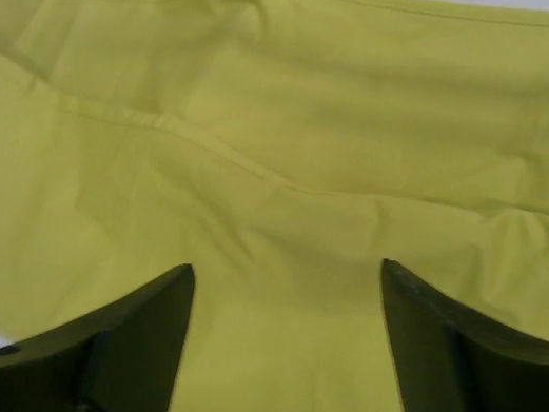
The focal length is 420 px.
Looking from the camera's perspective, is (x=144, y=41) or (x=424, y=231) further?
(x=144, y=41)

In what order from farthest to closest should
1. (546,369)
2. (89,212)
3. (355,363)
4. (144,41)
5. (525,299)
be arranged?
(144,41) > (89,212) > (355,363) > (525,299) > (546,369)

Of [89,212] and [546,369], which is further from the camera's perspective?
[89,212]

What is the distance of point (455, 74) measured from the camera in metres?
0.32

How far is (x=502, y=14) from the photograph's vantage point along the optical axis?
32.9 cm

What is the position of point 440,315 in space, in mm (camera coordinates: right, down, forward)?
(38, 25, 91)

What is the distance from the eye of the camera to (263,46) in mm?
362

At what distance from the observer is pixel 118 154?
0.35 meters

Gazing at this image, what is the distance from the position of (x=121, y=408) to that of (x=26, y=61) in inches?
18.55

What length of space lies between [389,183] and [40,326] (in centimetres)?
29.2

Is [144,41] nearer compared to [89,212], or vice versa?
[89,212]

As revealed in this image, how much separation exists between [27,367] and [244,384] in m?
0.23

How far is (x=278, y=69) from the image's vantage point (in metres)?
0.36

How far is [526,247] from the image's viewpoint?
226mm

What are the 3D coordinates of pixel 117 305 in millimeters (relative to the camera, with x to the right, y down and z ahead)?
(-40, 25, 107)

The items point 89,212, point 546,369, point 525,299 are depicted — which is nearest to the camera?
point 546,369

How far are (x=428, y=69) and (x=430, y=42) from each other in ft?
0.09

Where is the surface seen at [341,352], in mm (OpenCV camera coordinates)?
(44, 95, 264)

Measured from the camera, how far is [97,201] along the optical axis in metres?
0.36

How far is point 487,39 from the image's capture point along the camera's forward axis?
325mm

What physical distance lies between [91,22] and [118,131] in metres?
0.17

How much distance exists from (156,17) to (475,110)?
32.2 cm

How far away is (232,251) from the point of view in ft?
0.95
